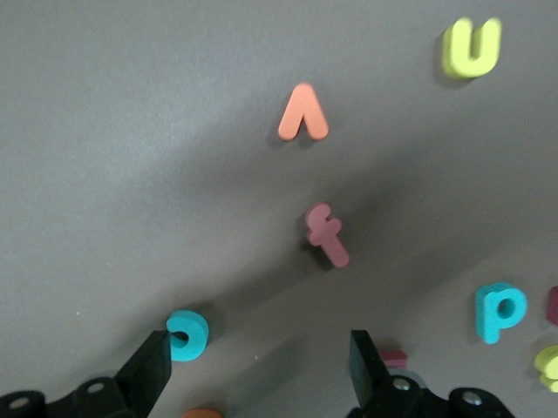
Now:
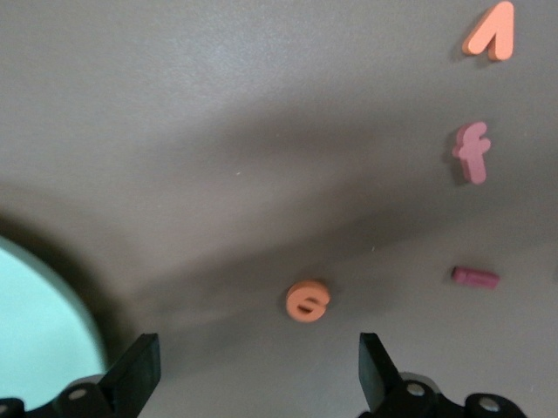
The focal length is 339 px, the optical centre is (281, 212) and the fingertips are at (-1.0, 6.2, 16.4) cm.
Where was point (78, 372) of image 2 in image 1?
out of view
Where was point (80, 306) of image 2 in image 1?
out of view
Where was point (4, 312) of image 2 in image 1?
out of view
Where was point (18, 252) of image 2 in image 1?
out of view
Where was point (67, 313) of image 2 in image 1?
out of view
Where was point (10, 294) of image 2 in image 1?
out of view
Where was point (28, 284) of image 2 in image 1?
out of view
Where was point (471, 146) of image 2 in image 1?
[320, 230]
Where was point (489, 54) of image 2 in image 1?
[307, 135]
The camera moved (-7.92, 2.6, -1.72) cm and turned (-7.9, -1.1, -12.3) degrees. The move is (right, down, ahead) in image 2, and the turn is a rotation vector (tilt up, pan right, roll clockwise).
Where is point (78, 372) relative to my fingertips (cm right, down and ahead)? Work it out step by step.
Same point in image 1: out of view, so can't triangulate
Estimated depth ≈ 21.7 cm
Right of the camera ≈ -13.2 cm
Down from the camera ≈ 10.4 cm
Offset = (right, down, depth) - fingertips = (-13.2, 10.4, 21.7) - (-1.0, 6.2, 16.4) = (-12.2, 4.2, 5.3) cm
Between the fingers? no
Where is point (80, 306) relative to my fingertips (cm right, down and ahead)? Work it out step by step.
Same point in image 1: out of view, so can't triangulate
Estimated depth ≈ 18.9 cm
Right of the camera = (x - centre x) × depth / focal length = (80 - 281) × 18.9 / 339 = -11.2 cm
Down from the camera = (y - centre y) × depth / focal length = (306 - 212) × 18.9 / 339 = 5.2 cm
Offset = (right, down, depth) - fingertips = (-11.2, 5.2, 18.9) - (-1.0, 6.2, 16.4) = (-10.2, -1.0, 2.5) cm
Between the fingers? no
